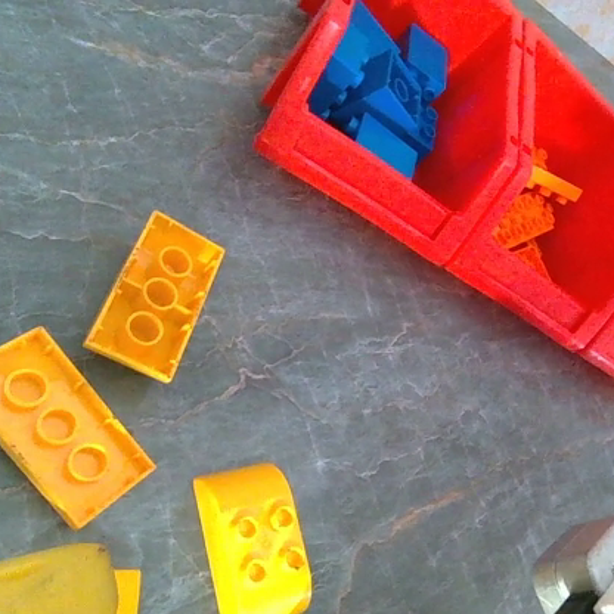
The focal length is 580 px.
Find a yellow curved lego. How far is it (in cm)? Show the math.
Pixel: (254, 549)
Endpoints: (209, 561), (303, 542)
Apparent size = sqrt((303 - 209)^2 + (561 - 542)^2) = 96 px
Actual size: about 3.6 cm
Depth = focal length * actual size / apparent size = 580 * 3.6 / 96 = 21.8 cm
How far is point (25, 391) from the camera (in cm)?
19.4
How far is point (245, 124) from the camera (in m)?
0.303
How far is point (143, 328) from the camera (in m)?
0.218
